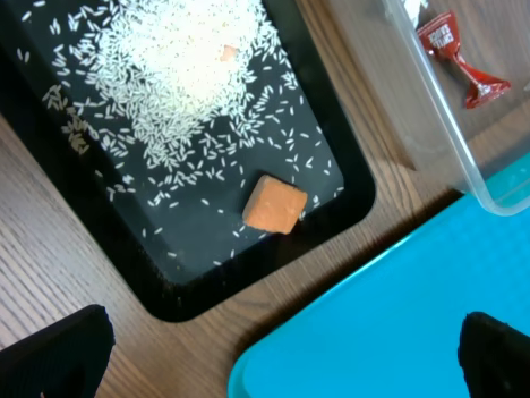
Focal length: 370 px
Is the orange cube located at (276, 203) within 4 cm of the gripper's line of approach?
no
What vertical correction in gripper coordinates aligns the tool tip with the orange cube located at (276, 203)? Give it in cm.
down: 5 cm
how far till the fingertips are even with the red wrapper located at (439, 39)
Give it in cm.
~23 cm
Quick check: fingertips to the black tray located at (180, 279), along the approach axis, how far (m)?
~0.16 m
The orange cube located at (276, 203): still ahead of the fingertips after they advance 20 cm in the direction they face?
no
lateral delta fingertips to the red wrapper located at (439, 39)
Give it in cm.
right: 12 cm
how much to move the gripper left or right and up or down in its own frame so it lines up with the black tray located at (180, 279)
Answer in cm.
left: 8 cm, then down: 12 cm
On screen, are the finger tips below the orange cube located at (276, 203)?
yes
